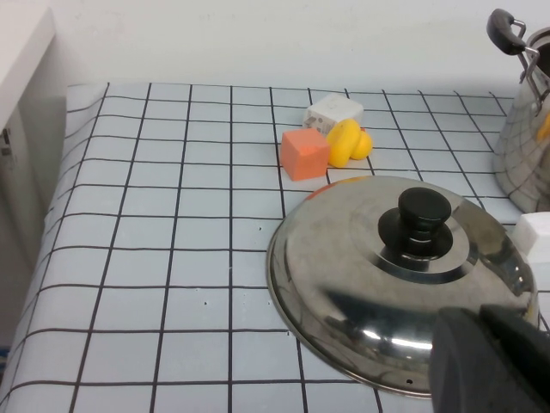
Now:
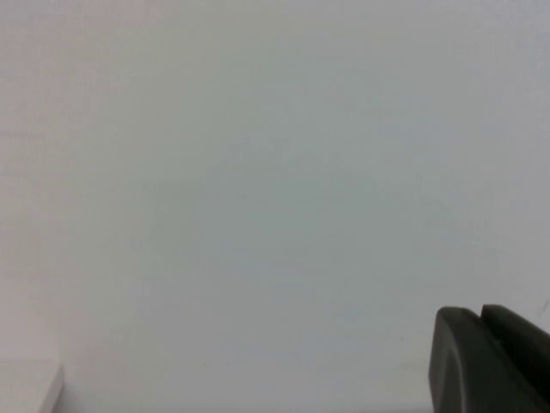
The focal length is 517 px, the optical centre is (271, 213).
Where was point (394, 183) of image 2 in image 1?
out of view
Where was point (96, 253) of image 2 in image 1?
out of view
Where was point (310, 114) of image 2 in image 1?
out of view
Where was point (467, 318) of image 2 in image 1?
on the gripper
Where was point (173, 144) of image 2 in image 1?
out of view
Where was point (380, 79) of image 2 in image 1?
out of view
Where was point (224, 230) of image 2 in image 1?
out of view
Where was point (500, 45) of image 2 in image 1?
out of view
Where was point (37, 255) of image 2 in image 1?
out of view
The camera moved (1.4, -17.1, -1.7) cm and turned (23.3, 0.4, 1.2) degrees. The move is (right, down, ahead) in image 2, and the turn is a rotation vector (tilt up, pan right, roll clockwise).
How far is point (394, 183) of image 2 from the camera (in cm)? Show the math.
Same point in image 1: out of view, so can't triangulate
Estimated depth ≈ 60.9 cm
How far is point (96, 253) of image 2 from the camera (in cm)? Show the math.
Same point in image 1: out of view, so can't triangulate
Estimated depth ≈ 59.9 cm
